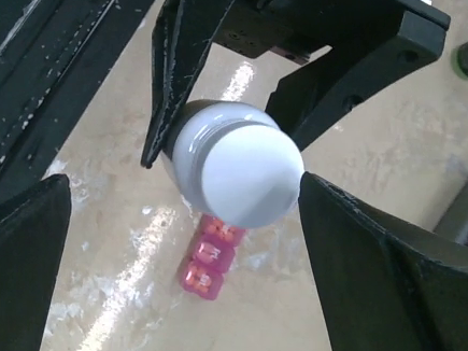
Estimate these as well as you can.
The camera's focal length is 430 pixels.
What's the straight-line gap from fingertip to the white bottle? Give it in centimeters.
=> roughly 1.9 centimetres
